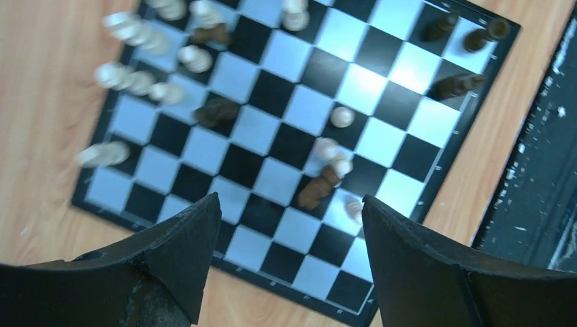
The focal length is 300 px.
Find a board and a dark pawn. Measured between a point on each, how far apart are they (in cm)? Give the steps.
Board: at (357, 63), depth ≈ 23.0 cm
Dark pawn: at (495, 33), depth ≈ 19.6 cm
Offset in the image plane ≈ 8.7 cm
Depth offset = 23.0 - 19.6 = 3.4 cm
Distance = √(offset in the image plane² + depth offset²) = √(8.7² + 3.4²) = 9.3 cm
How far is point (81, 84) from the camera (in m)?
0.254
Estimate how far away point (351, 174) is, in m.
0.240
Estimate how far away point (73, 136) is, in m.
0.260
